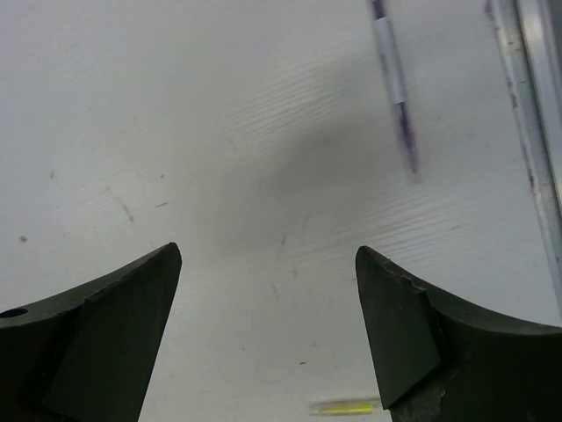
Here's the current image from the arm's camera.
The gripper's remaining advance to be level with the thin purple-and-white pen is 13.5 cm.
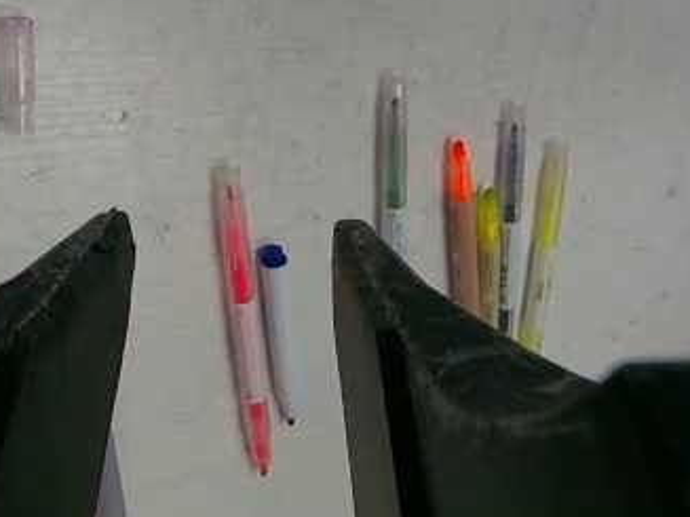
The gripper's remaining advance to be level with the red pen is 6.0 cm.
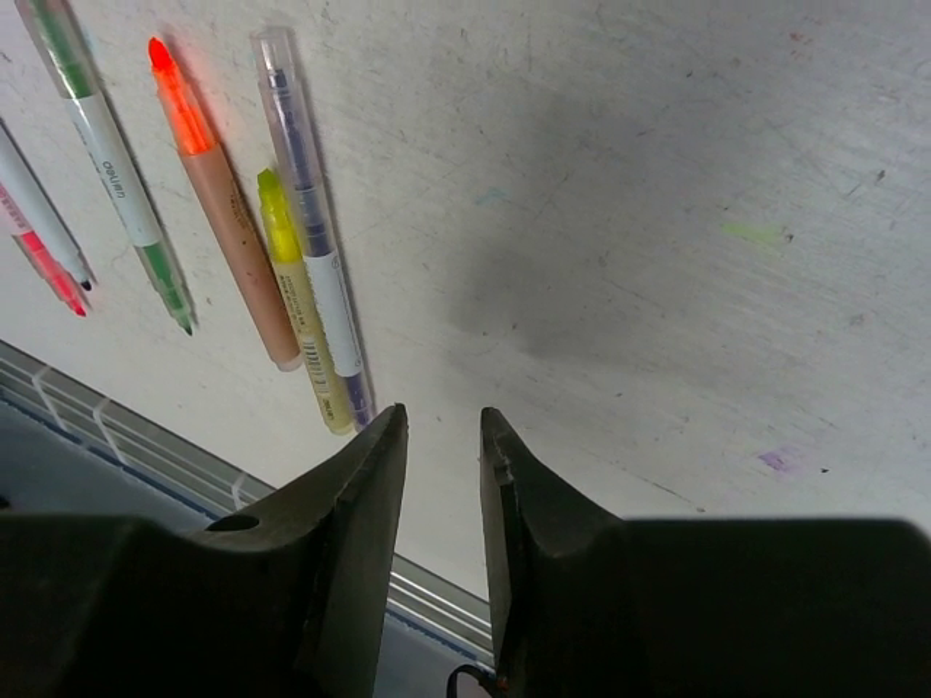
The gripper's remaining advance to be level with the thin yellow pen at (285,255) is 4.5 cm.
